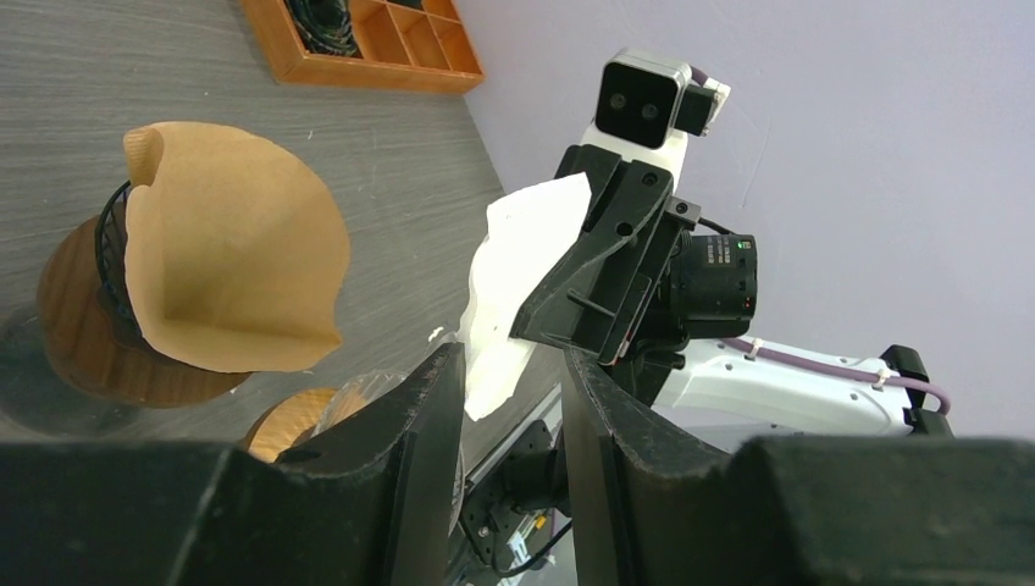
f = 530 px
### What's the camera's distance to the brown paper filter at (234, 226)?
Roughly 250 millimeters from the viewpoint.

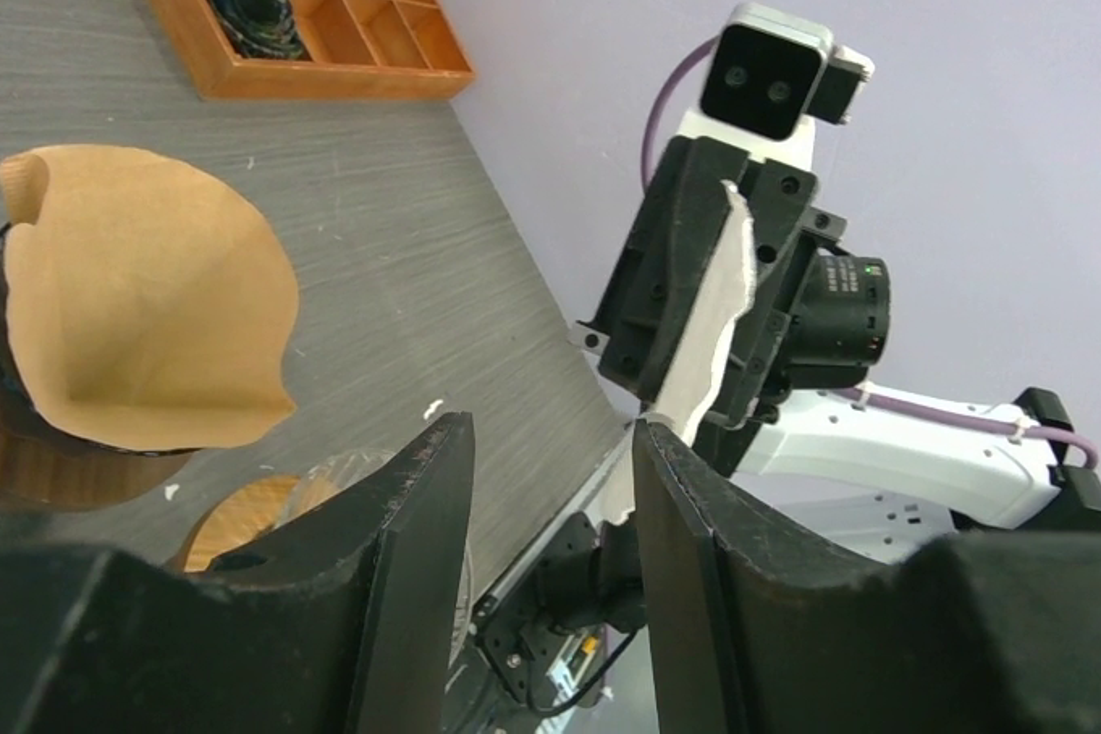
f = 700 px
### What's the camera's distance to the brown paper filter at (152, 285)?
Roughly 262 millimeters from the viewpoint.

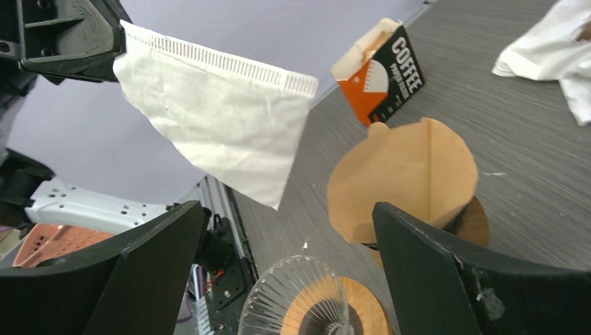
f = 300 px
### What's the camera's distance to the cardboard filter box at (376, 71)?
Roughly 496 millimeters from the viewpoint.

